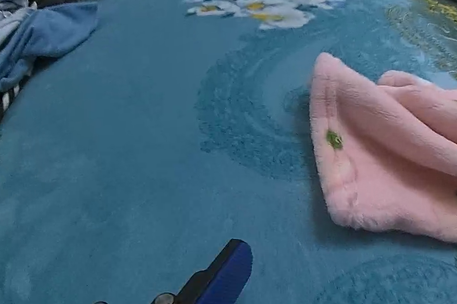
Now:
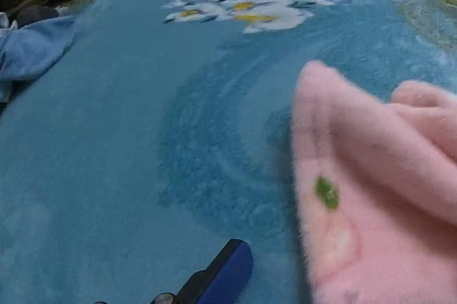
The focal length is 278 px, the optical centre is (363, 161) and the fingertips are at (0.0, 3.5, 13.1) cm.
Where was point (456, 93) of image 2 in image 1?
[428, 80]
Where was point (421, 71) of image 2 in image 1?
[402, 65]
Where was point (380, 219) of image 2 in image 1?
[370, 158]
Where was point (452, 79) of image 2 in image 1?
[427, 73]
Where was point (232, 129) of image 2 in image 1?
[258, 100]
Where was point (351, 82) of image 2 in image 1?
[351, 68]
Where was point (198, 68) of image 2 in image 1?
[223, 55]
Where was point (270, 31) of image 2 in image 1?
[281, 29]
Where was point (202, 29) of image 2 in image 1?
[222, 23]
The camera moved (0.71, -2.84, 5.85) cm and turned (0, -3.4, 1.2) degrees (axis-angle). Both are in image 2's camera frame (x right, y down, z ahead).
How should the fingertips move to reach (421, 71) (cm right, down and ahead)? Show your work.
Match in image 1: (402, 65)
Lens distortion: small
With the camera's turn undone = (402, 65) rotated by (0, 3.4, -1.2) degrees = (417, 63)
Shift in y = 63 - 71 = -8 px, too small to triangulate
Depth by eye ≈ 24.2 cm
Right of the camera ≈ 5.4 cm
Down from the camera ≈ -8.3 cm
Offset = (right, down, depth) - fingertips = (5.4, -8.3, 24.2) - (0.0, 3.5, 13.1) = (5.4, -11.8, 11.1) cm
Between the fingers? no
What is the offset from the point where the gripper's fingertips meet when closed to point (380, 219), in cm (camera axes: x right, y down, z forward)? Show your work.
Match in image 1: (370, 158)
Lens distortion: small
With the camera's turn undone = (370, 158) rotated by (0, 3.4, -1.2) degrees = (386, 158)
Shift in y = 158 - 219 = -61 px
Pixels from centre = 158 - 161 = -3 px
Depth = (focal length × move down - pixels from centre × move ahead) / shift = (278 × (-2.84) - (-3) × 5.85) / (-61) = (-789.52 - (-17.55)) / (-61) = -771.97 / (-61) = 12.7 cm
Right of the camera = (x - centre x) × depth / focal length = (380 - 363) × 12.7 / 278 = 0.8 cm
Down from the camera = (y - centre y) × depth / focal length = (219 - 161) × 12.7 / 278 = 2.6 cm
Offset = (right, down, depth) - fingertips = (0.8, 2.6, 12.7) - (0.0, 3.5, 13.1) = (0.8, -0.9, -0.4) cm
Between the fingers? yes
